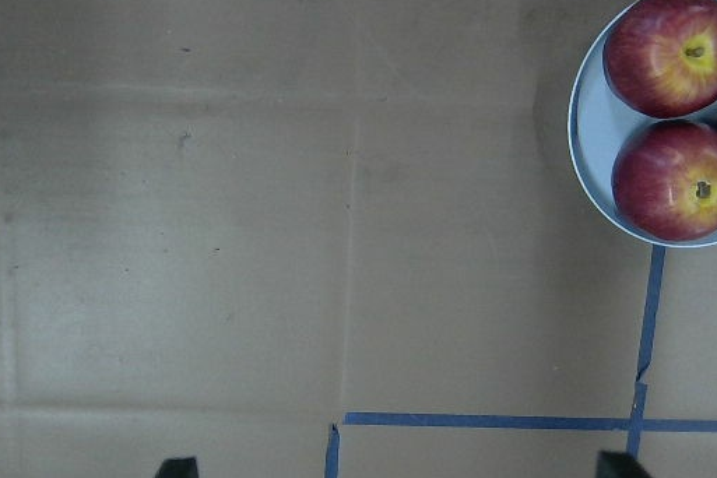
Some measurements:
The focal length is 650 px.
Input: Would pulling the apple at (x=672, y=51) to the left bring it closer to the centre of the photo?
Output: Yes.
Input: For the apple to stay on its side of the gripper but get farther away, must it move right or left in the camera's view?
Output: Right.
